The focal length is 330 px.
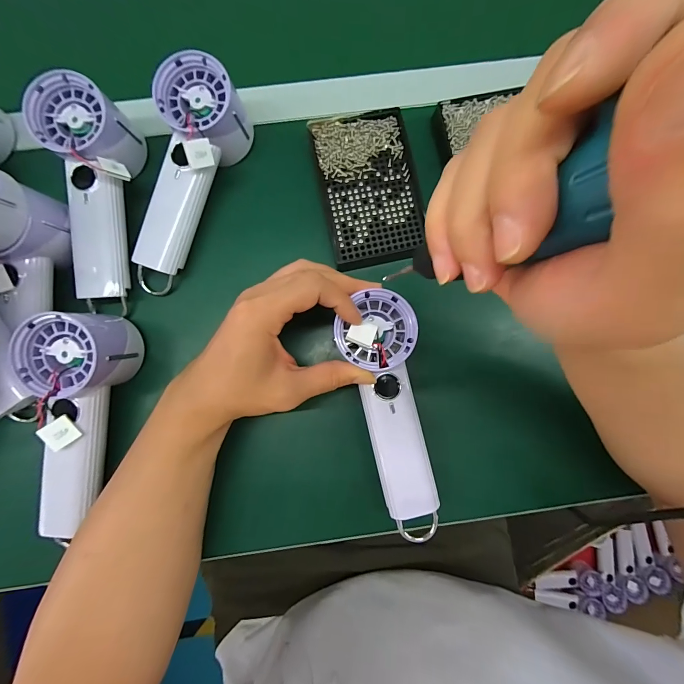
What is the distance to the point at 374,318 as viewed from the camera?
262 mm

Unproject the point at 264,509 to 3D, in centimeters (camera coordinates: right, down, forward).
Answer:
(-6.6, 14.5, 29.1)

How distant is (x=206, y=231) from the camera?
0.321 m

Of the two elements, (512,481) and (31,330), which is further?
(512,481)

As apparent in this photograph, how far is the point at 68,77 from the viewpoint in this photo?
26.2cm

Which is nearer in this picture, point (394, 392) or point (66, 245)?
point (394, 392)

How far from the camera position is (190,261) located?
0.316 metres

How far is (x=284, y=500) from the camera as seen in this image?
0.293 m

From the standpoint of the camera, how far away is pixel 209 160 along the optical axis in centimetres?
27.6

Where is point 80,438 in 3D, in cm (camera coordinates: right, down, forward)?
(-20.2, 7.4, 26.1)

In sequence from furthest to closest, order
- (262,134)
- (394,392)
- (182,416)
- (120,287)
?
1. (262,134)
2. (120,287)
3. (394,392)
4. (182,416)

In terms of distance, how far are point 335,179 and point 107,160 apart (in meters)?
0.191

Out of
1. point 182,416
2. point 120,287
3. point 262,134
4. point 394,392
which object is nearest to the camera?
point 182,416

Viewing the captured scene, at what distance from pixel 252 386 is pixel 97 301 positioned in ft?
0.634

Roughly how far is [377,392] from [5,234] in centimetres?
29.9

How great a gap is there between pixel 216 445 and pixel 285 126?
11.96 inches

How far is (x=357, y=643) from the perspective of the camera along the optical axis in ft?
1.005

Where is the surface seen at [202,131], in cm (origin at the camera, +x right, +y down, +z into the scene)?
(-11.1, -16.8, 26.5)

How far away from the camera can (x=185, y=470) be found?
0.235 m

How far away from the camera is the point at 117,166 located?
0.278 m

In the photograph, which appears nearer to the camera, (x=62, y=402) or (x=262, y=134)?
(x=62, y=402)

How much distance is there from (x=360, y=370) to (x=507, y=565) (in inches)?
15.51

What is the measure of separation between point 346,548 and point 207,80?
1.652 ft
